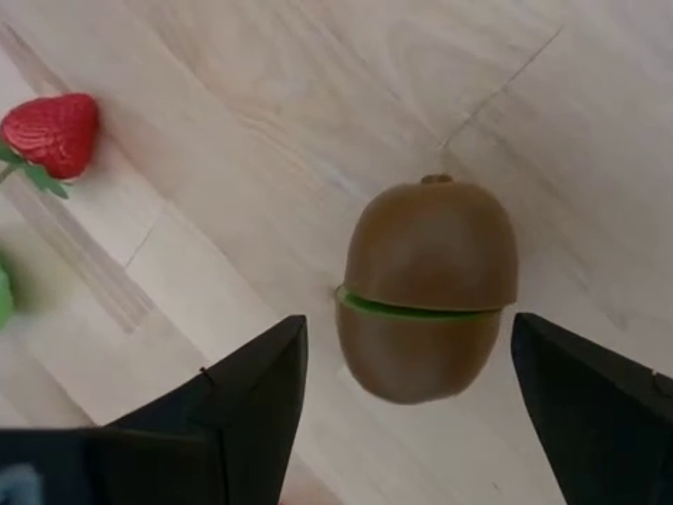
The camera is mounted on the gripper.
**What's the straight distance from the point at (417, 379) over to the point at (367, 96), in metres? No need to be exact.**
A string stretched from the point at (417, 379) to the point at (367, 96) would measure 0.09 m.

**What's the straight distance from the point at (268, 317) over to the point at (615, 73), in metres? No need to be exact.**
A string stretched from the point at (268, 317) to the point at (615, 73) would measure 0.15 m.

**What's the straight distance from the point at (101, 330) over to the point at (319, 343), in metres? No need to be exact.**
A string stretched from the point at (101, 330) to the point at (319, 343) would measure 0.12 m.

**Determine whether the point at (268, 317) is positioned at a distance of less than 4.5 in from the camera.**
No.

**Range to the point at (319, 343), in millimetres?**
From where the picture was taken, the point at (319, 343) is about 186 mm away.

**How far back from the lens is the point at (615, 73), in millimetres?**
The range from the camera to the point at (615, 73) is 124 mm.

